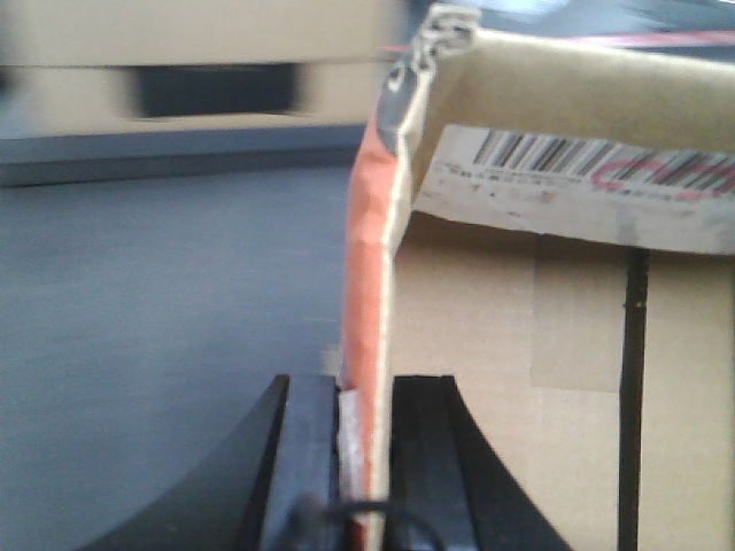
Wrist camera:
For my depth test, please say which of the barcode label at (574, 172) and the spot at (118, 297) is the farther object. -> The spot at (118, 297)
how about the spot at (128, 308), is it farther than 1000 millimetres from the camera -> No
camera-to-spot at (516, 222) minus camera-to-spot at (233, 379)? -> -398 millimetres
